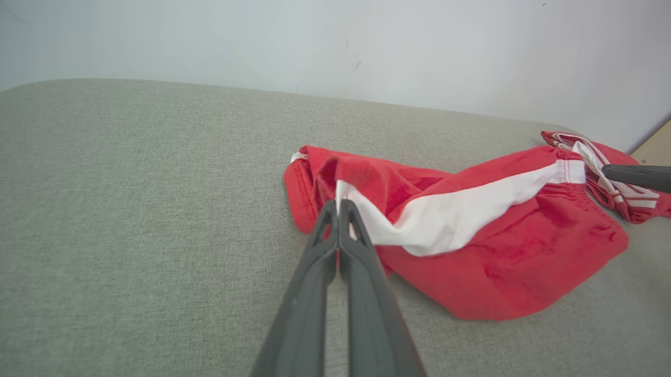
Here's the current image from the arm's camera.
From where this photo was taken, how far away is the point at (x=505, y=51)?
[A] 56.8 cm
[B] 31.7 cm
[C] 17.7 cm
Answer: A
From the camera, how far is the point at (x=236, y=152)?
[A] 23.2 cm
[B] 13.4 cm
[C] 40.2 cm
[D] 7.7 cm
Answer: A
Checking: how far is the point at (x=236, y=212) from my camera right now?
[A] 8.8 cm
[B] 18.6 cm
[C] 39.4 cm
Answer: B
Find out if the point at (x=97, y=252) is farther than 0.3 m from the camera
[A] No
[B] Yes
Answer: A
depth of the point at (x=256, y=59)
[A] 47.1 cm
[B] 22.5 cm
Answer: A
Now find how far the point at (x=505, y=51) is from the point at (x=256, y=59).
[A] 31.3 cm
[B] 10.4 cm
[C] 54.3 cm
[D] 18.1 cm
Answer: C
